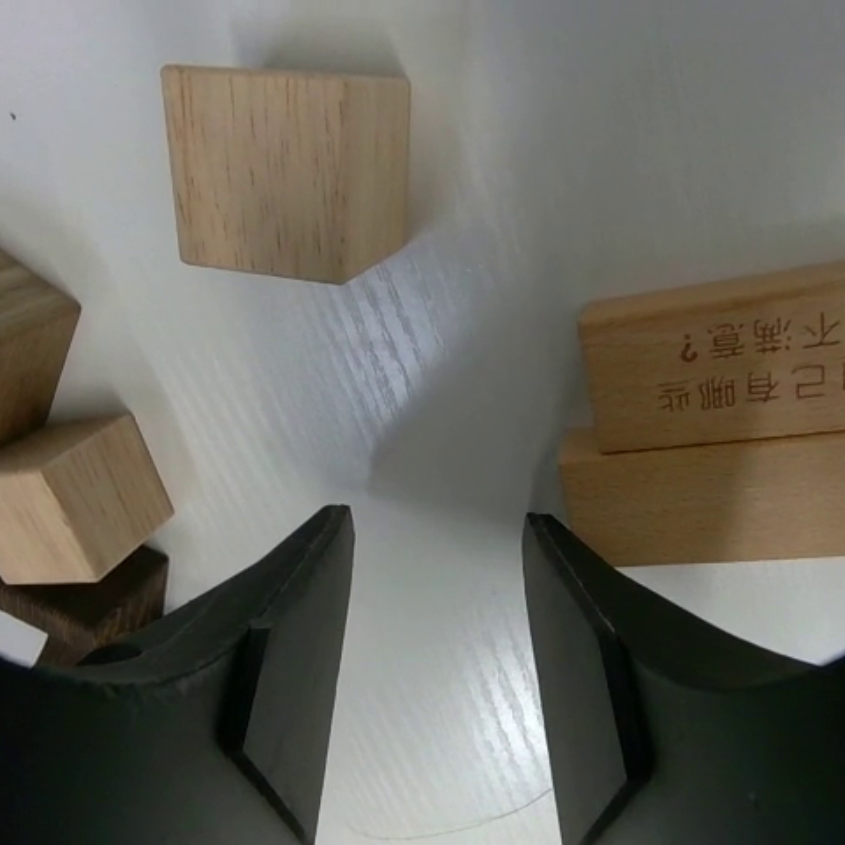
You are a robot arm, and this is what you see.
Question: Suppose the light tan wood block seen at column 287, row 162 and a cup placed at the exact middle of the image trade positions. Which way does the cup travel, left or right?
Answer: left

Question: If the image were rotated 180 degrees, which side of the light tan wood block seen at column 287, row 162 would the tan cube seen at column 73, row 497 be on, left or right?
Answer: right

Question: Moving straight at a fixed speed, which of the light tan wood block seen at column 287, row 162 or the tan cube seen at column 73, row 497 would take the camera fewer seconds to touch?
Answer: the light tan wood block

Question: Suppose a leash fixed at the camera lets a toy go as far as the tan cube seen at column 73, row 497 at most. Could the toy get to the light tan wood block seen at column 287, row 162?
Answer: yes

